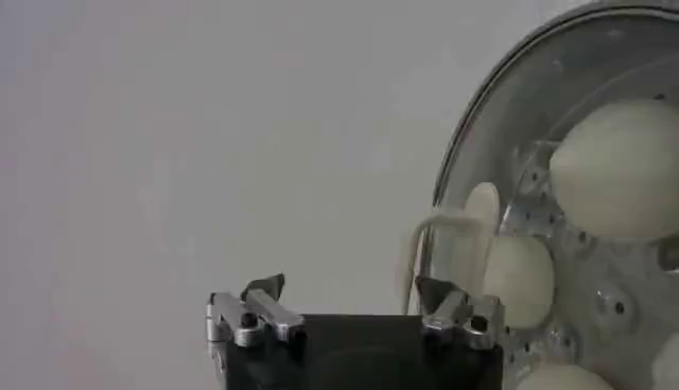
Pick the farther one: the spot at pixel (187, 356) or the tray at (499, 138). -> The spot at pixel (187, 356), it's more distant.
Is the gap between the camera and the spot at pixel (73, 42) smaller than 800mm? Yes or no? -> yes
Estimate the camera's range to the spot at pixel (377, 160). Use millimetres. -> The camera is 500mm from the spot at pixel (377, 160).
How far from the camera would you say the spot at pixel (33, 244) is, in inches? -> 19.8in from the camera.
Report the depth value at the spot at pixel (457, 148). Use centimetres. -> Approximately 29.4cm.
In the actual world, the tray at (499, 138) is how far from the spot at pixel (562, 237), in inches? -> Roughly 3.5in.
